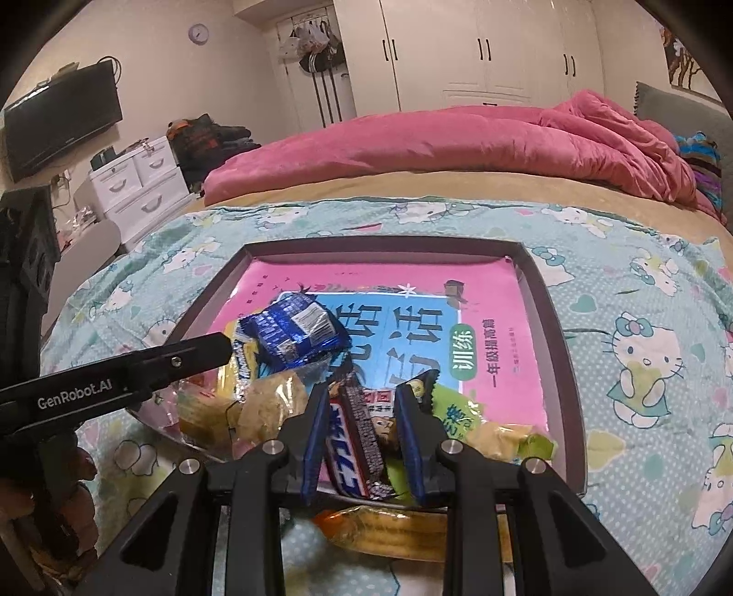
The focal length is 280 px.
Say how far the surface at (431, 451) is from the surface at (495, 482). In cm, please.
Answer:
about 2.2 cm
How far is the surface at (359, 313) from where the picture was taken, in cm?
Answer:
about 23.3 cm
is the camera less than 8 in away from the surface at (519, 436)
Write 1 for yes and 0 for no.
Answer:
1
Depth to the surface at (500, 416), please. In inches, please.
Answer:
about 5.9 in
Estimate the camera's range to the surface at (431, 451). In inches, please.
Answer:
about 3.0 in
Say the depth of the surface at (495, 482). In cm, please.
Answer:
about 6.4 cm
